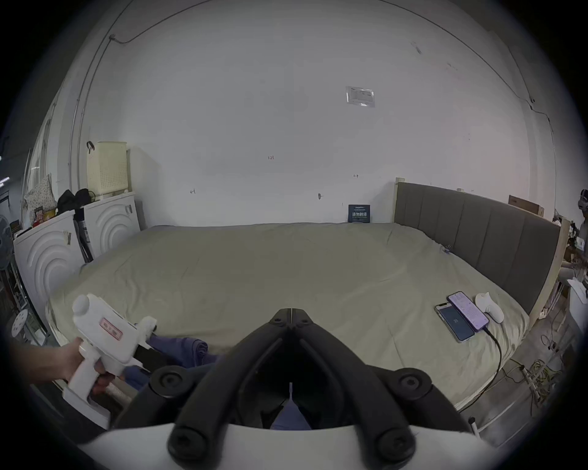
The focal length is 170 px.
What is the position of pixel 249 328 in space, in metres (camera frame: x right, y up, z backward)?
(-0.102, -0.214, -0.355)

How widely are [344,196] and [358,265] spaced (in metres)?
0.737

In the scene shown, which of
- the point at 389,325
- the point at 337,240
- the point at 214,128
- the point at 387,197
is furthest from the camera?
the point at 387,197

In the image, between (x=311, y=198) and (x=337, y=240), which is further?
(x=311, y=198)

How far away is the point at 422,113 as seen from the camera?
961 millimetres

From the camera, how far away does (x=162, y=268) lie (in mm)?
569

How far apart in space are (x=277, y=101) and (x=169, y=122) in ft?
2.993

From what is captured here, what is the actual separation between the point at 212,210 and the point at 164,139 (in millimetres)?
782

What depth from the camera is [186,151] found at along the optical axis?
109.2 cm

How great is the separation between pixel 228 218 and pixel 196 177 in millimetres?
424

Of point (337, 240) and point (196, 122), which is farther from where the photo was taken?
point (196, 122)

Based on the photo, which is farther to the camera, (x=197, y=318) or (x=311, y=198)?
(x=311, y=198)

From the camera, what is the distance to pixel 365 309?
40.0 centimetres

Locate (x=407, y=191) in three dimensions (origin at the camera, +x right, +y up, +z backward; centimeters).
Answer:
(76.1, 29.3, -98.4)

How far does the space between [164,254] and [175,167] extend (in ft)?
2.769

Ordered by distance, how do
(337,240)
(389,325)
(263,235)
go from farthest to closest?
1. (263,235)
2. (337,240)
3. (389,325)

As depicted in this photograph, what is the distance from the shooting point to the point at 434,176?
3.749 ft

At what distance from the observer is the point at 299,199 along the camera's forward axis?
4.021 feet

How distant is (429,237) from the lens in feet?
2.482

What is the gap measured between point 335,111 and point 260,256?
1.108 meters

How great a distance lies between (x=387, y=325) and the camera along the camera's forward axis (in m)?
0.343

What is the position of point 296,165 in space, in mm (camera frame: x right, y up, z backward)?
(20, 490, -1150)

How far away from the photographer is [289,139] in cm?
109.1
